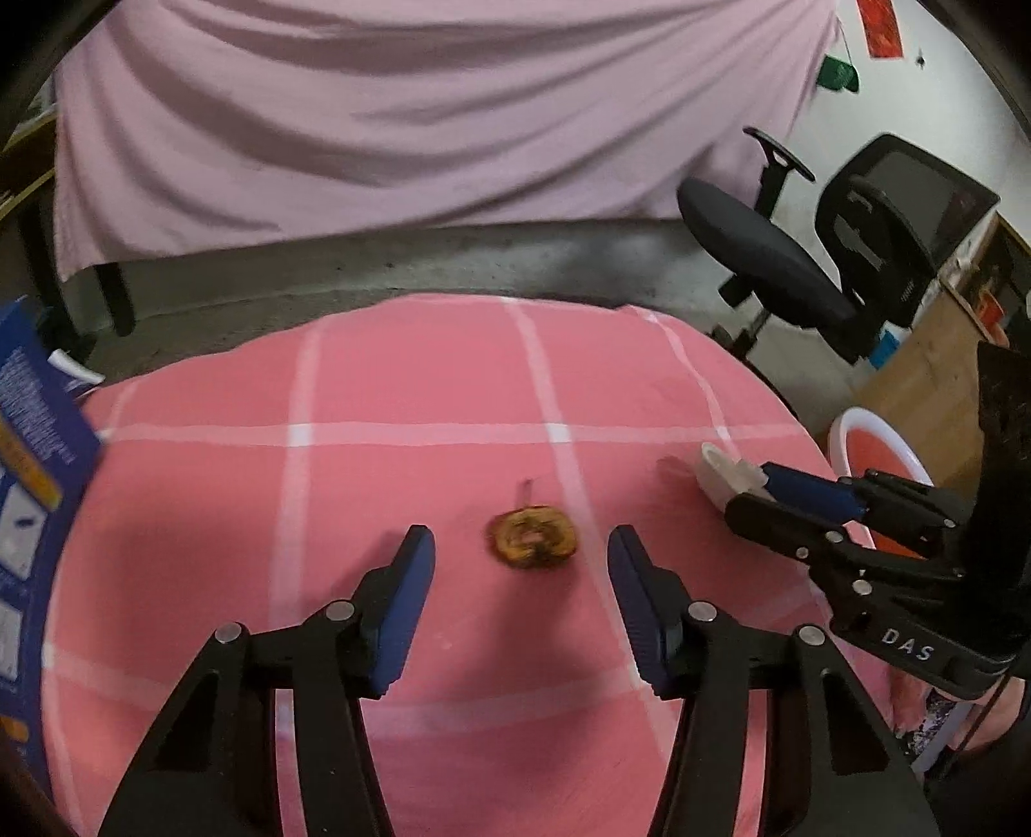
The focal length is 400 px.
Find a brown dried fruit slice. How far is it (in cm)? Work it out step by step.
Pixel: (533, 546)
Edges: (506, 512), (561, 564)
Apparent size = √((561 − 506)² + (564 − 512)²) = 76 px
Actual size ≈ 2.7 cm
Distance = focal length × actual size / apparent size = 400 × 2.7 / 76 = 14.2 cm
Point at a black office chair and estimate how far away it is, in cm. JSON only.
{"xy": [834, 247], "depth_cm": 67.8}
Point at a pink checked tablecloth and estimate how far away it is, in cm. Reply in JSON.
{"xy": [419, 380], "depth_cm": 17.0}
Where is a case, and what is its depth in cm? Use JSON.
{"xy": [724, 476], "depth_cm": 15.9}
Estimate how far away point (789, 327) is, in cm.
155.9
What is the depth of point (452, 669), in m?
0.101
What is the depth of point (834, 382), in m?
1.389
